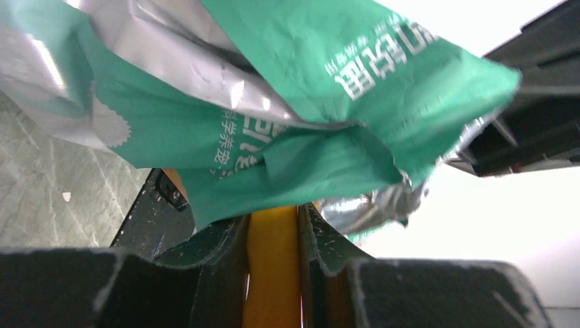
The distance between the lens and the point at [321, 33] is ten centimetres.
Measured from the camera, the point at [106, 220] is thirty-two centimetres away.
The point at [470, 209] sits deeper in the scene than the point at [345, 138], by one hundred six centimetres.
